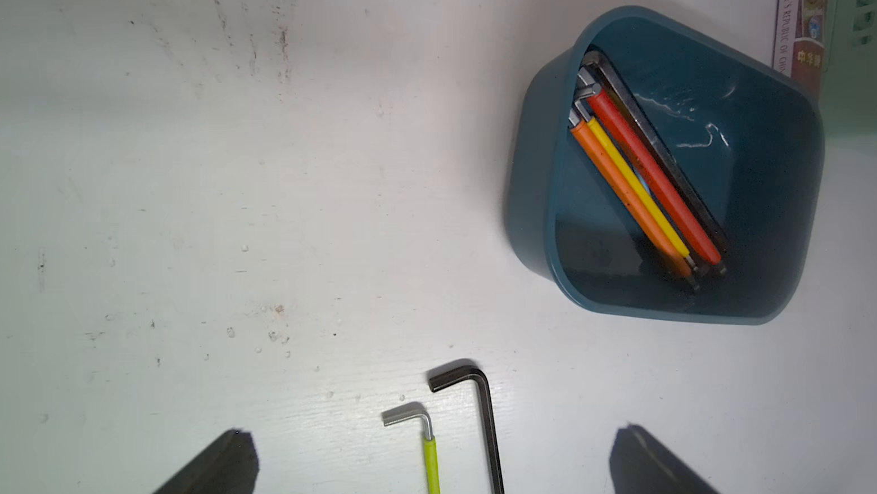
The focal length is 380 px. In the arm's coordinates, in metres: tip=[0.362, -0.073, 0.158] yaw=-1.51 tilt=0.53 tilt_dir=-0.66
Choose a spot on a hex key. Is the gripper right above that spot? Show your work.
Hex key: at (462, 372)
Going straight down, the gripper lands at: (350, 299)
Error right in the image ≈ 0.076 m
Error up in the image ≈ -0.057 m
Image right, in the arm's axes = (cos(yaw), sin(yaw)) = (cos(-1.51), sin(-1.51)) = (0.061, -0.998)
Image up, in the arm's axes = (-sin(yaw), cos(yaw)) = (0.998, 0.061)
Move = error right · image right + error up · image up = 0.076 · (0.061, -0.998) + (-0.057) · (0.998, 0.061) = (-0.052, -0.079) m
Target = tip + move = (0.362, -0.073) + (-0.052, -0.079) = (0.310, -0.152) m
Distance to move = √((-0.052)² + (-0.079)²) = 0.095 m
Lined up (within 0.02 m)? 0.095 ≥ 0.02, so no
